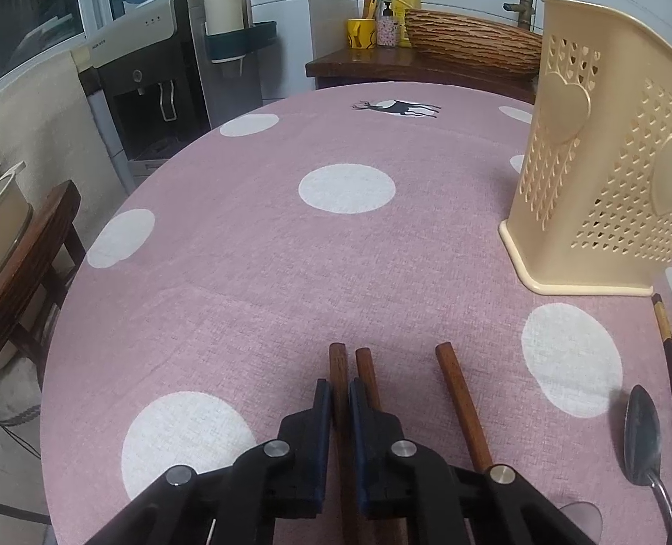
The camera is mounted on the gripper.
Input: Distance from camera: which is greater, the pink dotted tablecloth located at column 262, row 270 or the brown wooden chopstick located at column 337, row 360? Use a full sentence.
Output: Of the two, the pink dotted tablecloth located at column 262, row 270 and the brown wooden chopstick located at column 337, row 360, the farther is the pink dotted tablecloth.
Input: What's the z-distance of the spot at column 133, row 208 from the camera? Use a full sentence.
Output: Measured from the camera, the spot at column 133, row 208 is 0.242 m away.
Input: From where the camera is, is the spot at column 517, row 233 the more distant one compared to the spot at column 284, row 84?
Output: nope
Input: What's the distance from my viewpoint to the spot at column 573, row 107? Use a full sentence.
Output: The range from the camera to the spot at column 573, row 107 is 0.095 m.
